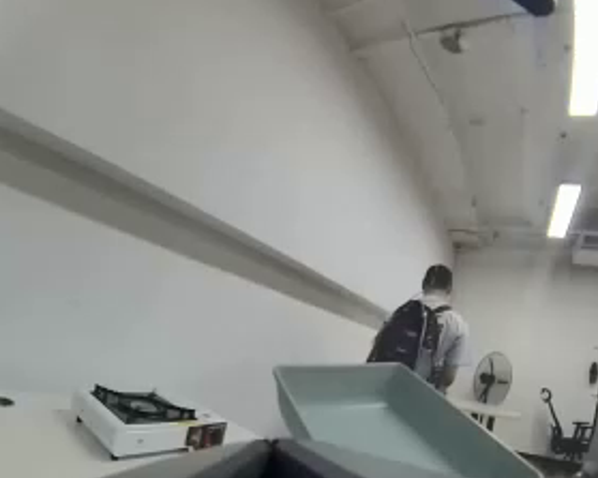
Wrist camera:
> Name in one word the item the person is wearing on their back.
Backpack
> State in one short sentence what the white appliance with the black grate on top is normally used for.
It is normally used for cooking food.
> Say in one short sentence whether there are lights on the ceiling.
Yes, there are bright lights on the ceiling.
> Please report the distance between the lens and pixel <331, 262>. (Unit: m) No need to be exact.
~1.88 m
